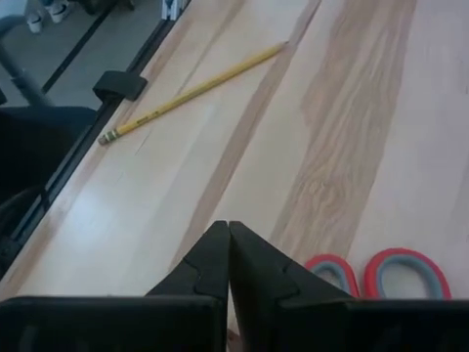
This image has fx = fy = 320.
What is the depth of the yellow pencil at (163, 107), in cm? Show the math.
Physical span ≈ 18.8 cm
Endpoints: (99, 142), (283, 45)
Span in pixels = √((283 − 99)² + (142 − 45)²) = 208 px
Distance from the camera = focal length × physical span ÷ span in pixels = 320 × 18.8 ÷ 208 = 28.9 cm
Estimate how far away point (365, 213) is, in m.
0.196
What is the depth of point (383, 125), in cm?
21.8
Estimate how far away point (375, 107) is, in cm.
22.7
